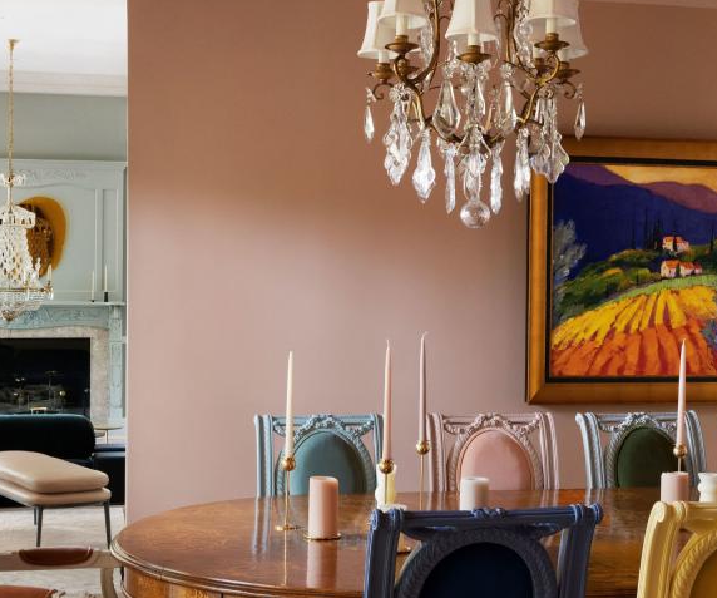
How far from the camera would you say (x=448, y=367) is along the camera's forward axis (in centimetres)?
558

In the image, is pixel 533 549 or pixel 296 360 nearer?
pixel 533 549

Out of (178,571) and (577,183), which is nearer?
(178,571)

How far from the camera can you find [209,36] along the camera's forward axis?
17.5ft

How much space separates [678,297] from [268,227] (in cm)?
189

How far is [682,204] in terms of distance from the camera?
18.7 ft

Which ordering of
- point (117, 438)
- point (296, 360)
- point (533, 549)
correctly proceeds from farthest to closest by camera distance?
point (117, 438) > point (296, 360) > point (533, 549)

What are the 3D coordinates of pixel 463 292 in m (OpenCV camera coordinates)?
(0.47, -0.03, 5.59)

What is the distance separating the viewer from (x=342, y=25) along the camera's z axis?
5.46 m

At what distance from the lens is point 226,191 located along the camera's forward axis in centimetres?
538

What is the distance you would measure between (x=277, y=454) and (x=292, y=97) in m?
1.81

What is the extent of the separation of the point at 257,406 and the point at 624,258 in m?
1.77

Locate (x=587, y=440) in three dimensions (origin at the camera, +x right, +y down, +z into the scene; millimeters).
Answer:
(765, 473, 4194)

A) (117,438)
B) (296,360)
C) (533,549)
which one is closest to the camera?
(533,549)

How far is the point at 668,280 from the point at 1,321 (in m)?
6.83

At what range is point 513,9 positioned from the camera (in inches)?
132

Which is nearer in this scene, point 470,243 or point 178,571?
point 178,571

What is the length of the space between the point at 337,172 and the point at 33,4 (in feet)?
12.1

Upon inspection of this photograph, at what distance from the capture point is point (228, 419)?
17.7 ft

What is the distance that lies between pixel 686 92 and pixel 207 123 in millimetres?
2192

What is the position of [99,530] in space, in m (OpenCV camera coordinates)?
(-1.58, 1.42, 7.76)

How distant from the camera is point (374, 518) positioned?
2327mm

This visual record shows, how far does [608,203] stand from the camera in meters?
5.63
